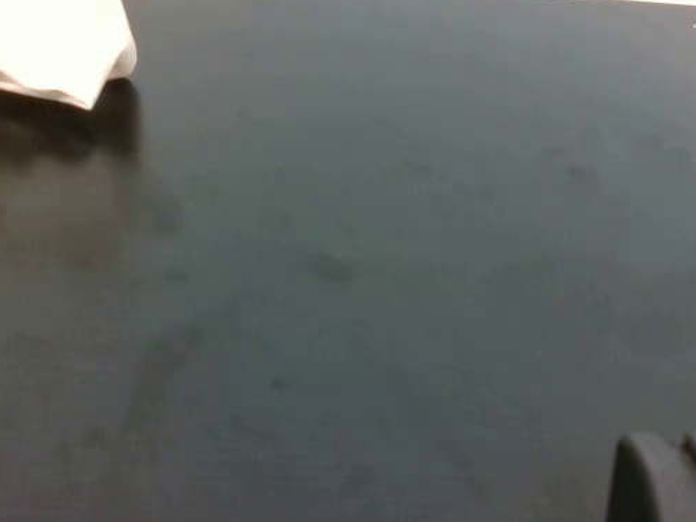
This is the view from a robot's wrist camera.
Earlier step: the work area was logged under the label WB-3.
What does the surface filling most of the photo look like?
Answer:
It is a flat, dark grey surface with some faint smudges and spots.
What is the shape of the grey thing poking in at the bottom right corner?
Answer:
It has a rounded, curved top edge.
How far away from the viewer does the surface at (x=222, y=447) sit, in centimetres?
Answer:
23.4 cm
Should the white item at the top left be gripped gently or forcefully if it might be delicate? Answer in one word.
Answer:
Gently
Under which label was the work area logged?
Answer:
WB-3
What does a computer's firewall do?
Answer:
It monitors network traffic and blocks connections that its rules don't allow.
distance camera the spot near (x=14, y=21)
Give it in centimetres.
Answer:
33.5 cm
